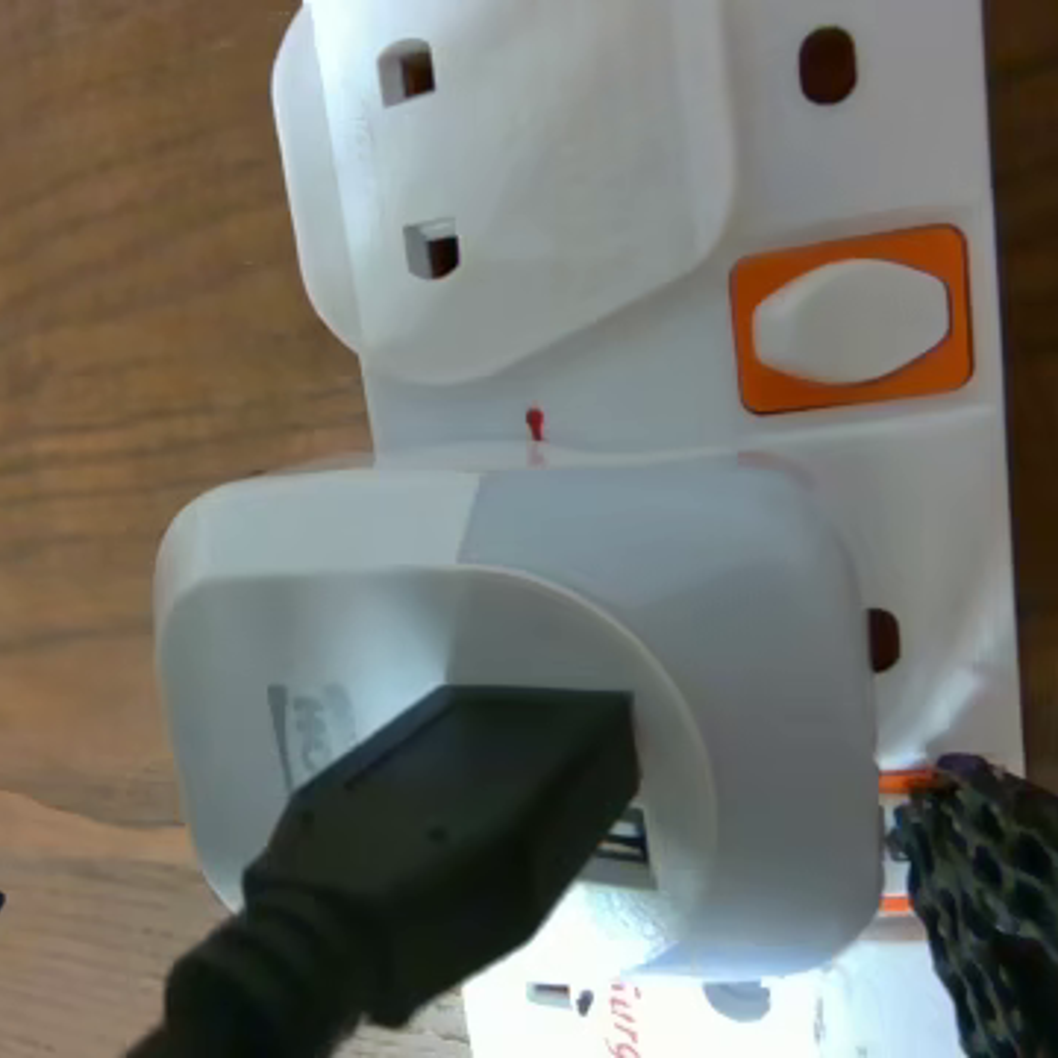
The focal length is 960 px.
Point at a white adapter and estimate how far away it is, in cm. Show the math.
Location: (639, 201)
Opposite edges: (171, 529), (1006, 529)
Size in pixels = 1006 − 171 = 835 px
Real size ≈ 8.1 cm
Distance = focal length × real size / size in pixels = 960 × 8.1 / 835 = 9.3 cm
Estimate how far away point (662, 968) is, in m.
0.078
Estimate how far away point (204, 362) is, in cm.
15.6
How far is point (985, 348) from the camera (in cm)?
8.9
